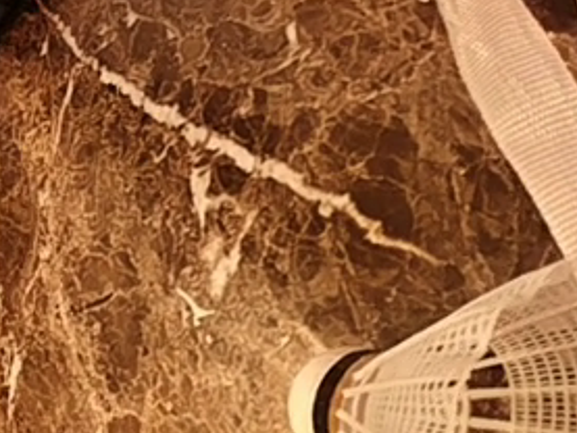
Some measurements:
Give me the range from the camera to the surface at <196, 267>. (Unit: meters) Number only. 0.213
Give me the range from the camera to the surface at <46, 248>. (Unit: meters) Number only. 0.275
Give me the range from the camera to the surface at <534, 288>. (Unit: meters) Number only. 0.101
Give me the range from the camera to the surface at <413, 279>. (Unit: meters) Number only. 0.164
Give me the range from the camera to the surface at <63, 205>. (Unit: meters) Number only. 0.273
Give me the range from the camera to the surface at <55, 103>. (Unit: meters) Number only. 0.300
